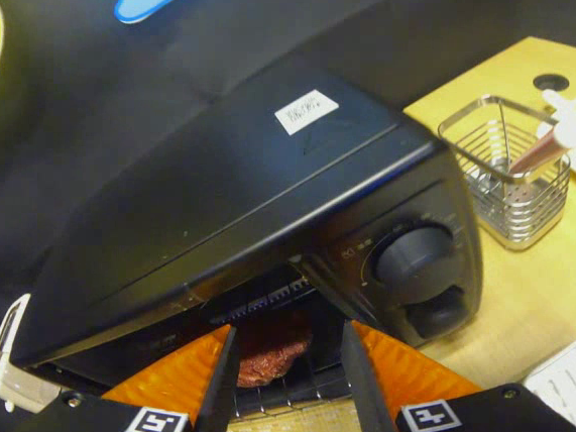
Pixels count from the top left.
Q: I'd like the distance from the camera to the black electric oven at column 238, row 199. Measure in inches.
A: 5.4
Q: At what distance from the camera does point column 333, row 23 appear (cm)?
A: 35.4
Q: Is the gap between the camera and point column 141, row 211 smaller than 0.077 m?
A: Nope.
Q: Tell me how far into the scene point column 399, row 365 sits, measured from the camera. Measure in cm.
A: 10.0
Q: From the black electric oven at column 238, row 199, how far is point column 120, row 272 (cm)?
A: 8.1
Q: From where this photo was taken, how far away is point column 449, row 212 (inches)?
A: 4.6
